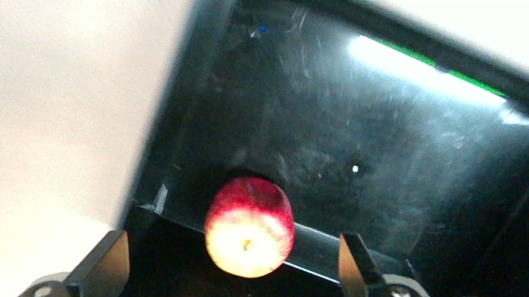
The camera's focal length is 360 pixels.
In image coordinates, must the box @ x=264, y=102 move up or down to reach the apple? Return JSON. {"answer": "down"}
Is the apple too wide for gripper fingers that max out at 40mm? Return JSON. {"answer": true}
